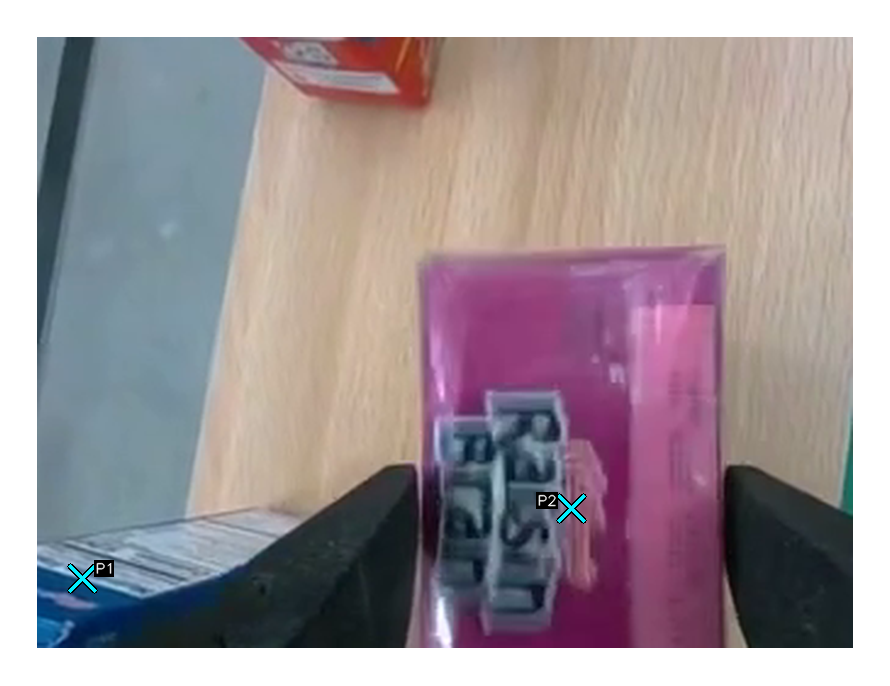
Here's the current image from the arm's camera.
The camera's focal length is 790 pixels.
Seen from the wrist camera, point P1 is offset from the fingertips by 8.8 centimeters to the left.
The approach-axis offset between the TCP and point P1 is 2.7 centimeters.
